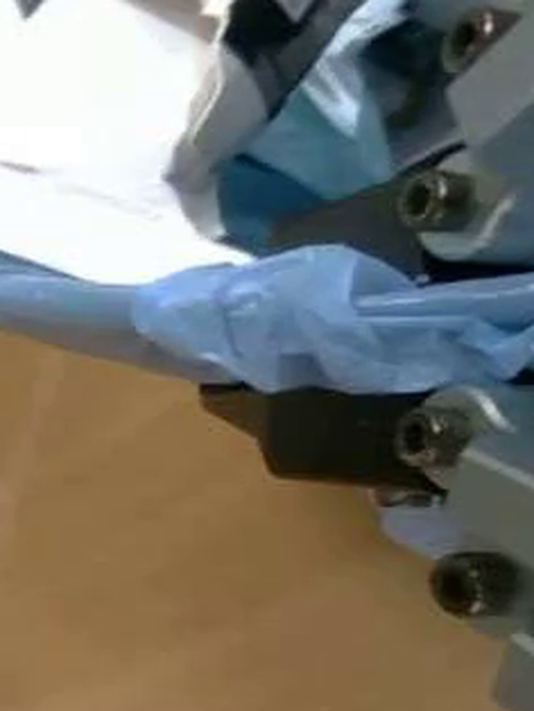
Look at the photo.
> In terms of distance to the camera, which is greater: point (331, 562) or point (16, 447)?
point (16, 447)
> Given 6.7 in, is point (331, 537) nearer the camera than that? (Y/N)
N.
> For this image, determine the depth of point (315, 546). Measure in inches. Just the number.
16.7
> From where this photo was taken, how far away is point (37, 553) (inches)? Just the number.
19.4
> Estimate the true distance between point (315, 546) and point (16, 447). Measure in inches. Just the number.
7.5
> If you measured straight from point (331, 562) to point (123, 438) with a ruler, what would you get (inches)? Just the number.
5.5
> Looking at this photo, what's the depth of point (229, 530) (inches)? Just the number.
17.5
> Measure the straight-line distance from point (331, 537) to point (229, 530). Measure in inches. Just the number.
2.0
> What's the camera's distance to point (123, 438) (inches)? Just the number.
19.2
